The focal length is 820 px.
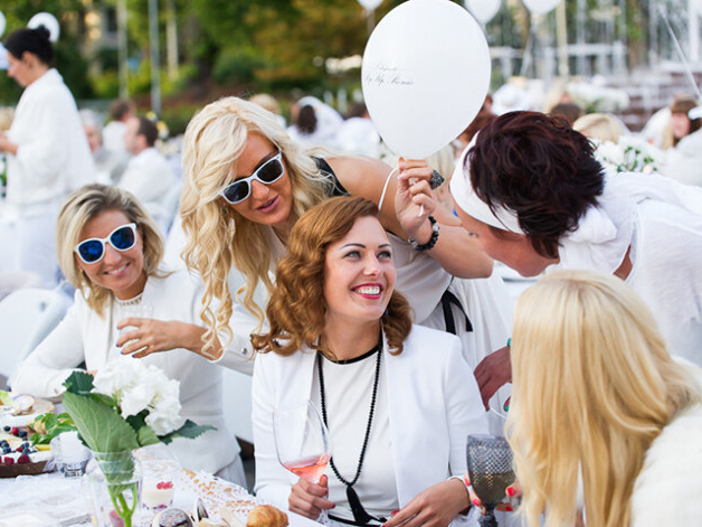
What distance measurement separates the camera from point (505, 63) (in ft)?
64.4

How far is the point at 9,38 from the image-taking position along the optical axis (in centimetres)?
587

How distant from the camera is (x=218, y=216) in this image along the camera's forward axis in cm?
273

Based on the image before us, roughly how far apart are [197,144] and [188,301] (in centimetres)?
79

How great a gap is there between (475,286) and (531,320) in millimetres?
1438

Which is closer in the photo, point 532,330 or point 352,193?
point 532,330

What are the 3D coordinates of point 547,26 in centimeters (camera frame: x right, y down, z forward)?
(593, -717, 2491)

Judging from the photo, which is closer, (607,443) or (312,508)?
(607,443)

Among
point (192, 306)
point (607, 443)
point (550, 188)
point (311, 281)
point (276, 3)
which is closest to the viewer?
point (607, 443)

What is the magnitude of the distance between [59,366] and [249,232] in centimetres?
108

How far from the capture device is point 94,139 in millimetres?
10670

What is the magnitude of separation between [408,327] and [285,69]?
29.7 meters

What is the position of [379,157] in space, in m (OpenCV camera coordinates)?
(0.21, -0.78, 6.04)

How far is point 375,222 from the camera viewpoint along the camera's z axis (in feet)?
8.16

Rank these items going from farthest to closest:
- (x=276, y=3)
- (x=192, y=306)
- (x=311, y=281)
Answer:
(x=276, y=3) > (x=192, y=306) > (x=311, y=281)

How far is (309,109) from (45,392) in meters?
7.29

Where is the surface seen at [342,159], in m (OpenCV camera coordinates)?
(-0.03, -0.36, 2.86)

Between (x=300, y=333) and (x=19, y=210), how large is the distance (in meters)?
4.20

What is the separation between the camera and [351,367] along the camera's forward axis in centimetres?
249

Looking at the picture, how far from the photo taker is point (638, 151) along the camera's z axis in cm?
443

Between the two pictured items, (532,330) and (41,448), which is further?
(41,448)

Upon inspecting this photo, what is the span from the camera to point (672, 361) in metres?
1.62

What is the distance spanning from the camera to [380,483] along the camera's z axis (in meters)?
2.36
